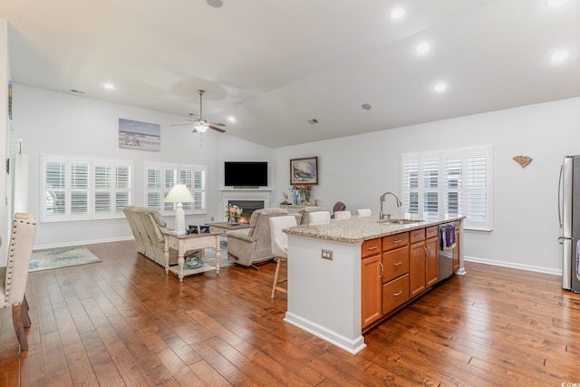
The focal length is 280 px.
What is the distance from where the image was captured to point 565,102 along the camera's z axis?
441 cm

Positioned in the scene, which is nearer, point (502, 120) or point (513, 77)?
point (513, 77)

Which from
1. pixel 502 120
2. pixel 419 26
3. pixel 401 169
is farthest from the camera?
pixel 401 169

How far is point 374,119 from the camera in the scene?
6.19 m

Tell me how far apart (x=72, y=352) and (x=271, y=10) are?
388 centimetres

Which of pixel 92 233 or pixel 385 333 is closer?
pixel 385 333

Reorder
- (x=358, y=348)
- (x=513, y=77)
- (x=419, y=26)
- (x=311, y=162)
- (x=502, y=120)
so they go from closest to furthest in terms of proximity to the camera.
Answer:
(x=358, y=348), (x=419, y=26), (x=513, y=77), (x=502, y=120), (x=311, y=162)

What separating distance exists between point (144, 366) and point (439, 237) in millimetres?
3577

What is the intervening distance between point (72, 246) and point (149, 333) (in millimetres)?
5340

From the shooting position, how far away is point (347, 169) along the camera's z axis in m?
7.41

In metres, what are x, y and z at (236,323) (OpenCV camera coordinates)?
(-0.53, 1.30, 2.84)

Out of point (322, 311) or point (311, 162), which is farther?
point (311, 162)

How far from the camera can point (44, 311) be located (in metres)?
3.10

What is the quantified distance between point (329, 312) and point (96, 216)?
6687 mm

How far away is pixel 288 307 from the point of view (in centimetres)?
291

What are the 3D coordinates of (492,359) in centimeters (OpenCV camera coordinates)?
(159, 131, 223)

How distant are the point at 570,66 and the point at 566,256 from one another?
8.30 feet

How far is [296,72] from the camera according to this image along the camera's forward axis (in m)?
4.95

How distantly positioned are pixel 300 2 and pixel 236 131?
235 inches

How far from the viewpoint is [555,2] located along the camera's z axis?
299 cm

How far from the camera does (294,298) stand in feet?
9.33

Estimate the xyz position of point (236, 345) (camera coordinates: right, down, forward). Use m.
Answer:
(-0.45, 1.30, 2.42)

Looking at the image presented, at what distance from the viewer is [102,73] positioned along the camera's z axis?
5336 mm
